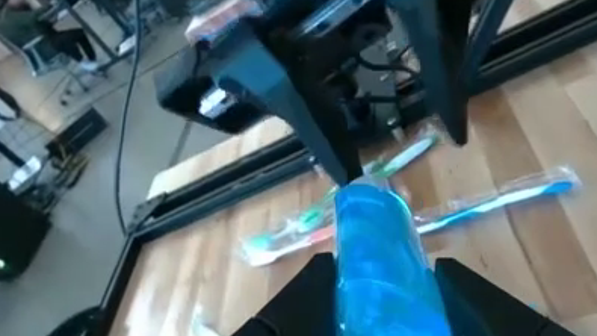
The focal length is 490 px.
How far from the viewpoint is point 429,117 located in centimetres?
57.2

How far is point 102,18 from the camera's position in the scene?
4.744 meters

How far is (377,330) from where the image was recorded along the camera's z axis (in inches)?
3.63

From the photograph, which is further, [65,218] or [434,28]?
[65,218]

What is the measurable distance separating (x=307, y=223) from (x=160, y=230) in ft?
0.889

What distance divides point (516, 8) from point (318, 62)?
515mm

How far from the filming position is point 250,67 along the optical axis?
0.700 ft

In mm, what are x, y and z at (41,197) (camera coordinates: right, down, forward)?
(-1802, 216, 3591)

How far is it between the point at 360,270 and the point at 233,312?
1.434ft

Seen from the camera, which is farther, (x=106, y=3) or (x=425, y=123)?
(x=106, y=3)

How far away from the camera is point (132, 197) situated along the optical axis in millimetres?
2818

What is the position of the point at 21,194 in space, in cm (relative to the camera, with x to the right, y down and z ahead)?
(-190.3, 19.1, 353.1)

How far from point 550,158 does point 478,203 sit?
0.253 ft

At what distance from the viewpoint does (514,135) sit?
47.2 cm

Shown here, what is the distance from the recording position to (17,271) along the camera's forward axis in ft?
9.837

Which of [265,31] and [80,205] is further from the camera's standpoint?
[80,205]

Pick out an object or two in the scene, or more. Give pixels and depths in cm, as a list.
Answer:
- tube (383, 303): 9.4 cm

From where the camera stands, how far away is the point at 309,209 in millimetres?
557
